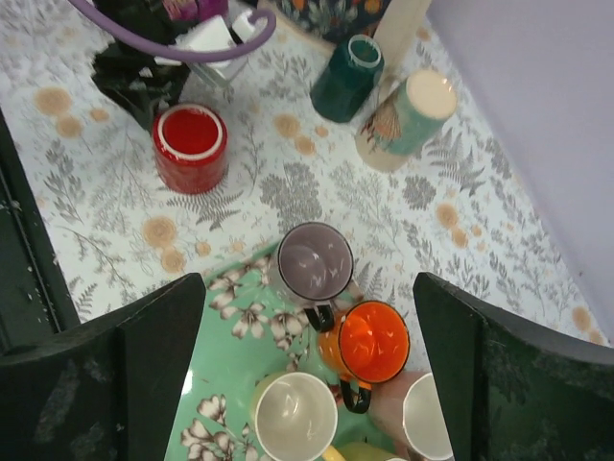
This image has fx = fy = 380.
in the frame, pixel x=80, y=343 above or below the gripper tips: Below.
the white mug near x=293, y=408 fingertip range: 36 centimeters.
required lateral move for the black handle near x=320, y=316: Right.
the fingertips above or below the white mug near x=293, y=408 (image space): Above.
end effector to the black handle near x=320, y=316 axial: 12 centimeters.
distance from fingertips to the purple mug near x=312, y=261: 35 centimeters.
